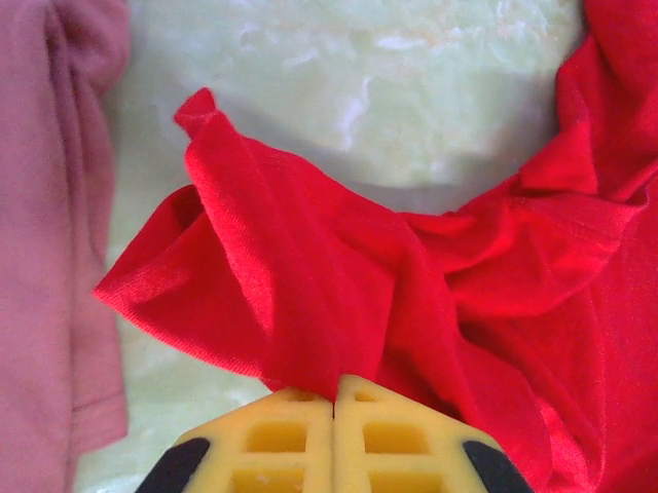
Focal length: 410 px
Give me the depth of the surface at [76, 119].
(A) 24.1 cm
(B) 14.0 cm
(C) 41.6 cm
(B)

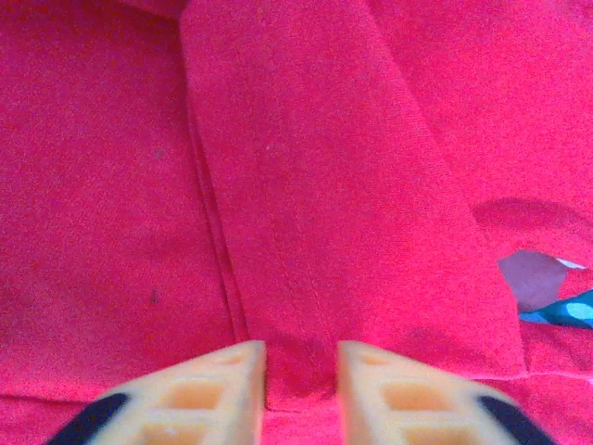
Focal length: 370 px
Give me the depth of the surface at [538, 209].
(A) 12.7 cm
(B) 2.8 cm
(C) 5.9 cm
(A)

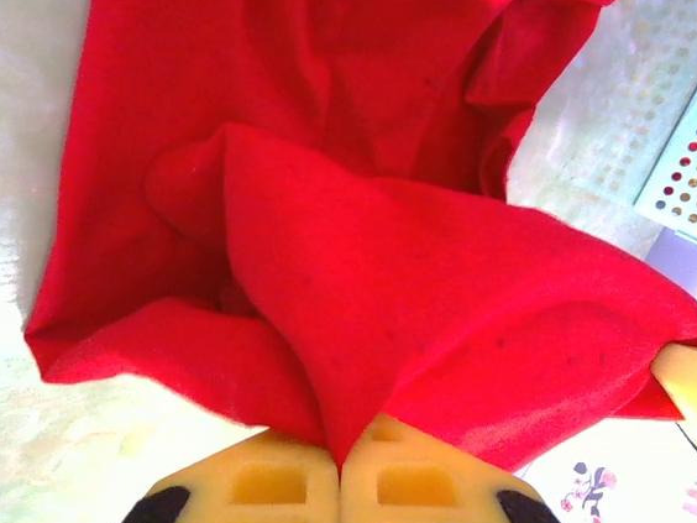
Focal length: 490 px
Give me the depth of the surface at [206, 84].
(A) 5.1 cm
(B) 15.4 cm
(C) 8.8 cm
(B)

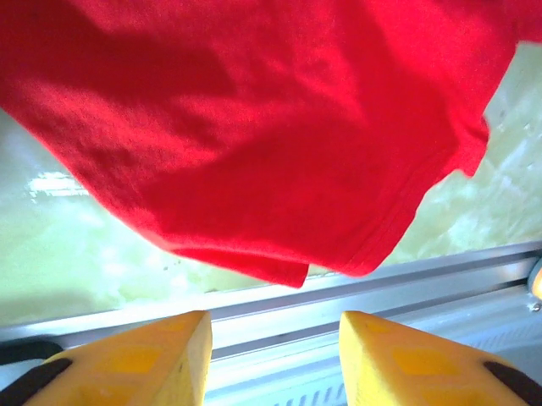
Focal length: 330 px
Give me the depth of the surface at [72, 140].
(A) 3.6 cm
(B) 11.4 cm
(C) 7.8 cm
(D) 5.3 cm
(B)

